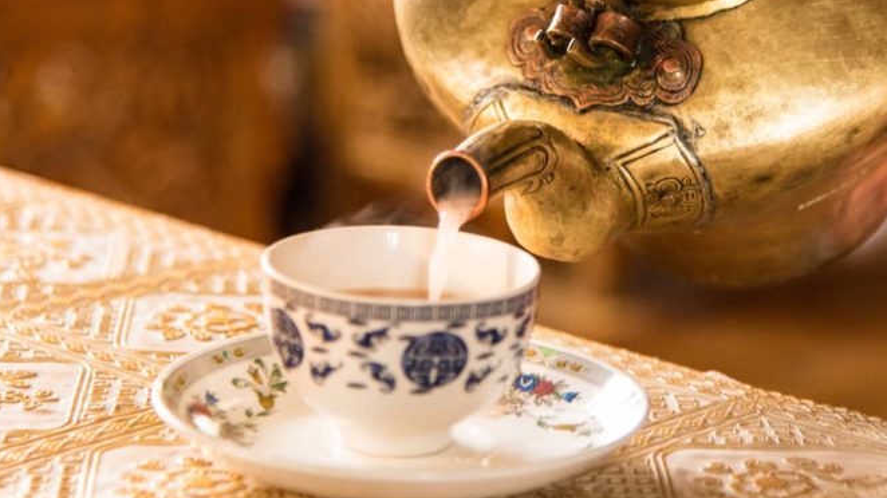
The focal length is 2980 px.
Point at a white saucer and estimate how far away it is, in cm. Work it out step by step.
Position in the image: (469, 470)
Edges: (157, 412), (630, 433)
Size in the image = sqrt((630 - 157)**2 + (433 - 412)**2) = 473 px
Real size ~ 14.2 cm
Distance = focal length * real size / size in the image = 2980 * 14.2 / 473 = 89.5 cm
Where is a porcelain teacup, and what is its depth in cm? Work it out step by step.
Position in the image: (397, 329)
Edges: (268, 319), (525, 342)
Size in the image = sqrt((525 - 268)**2 + (342 - 319)**2) = 258 px
Real size ~ 7.4 cm
Distance = focal length * real size / size in the image = 2980 * 7.4 / 258 = 85.5 cm
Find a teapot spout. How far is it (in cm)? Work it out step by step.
Position in the image: (535, 188)
Edges: (440, 154), (631, 224)
Size in the image = sqrt((631 - 440)**2 + (224 - 154)**2) = 203 px
Real size ~ 6.2 cm
Distance = focal length * real size / size in the image = 2980 * 6.2 / 203 = 91.0 cm
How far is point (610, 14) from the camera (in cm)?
92.4
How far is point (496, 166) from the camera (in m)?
0.864
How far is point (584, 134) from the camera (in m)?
0.923
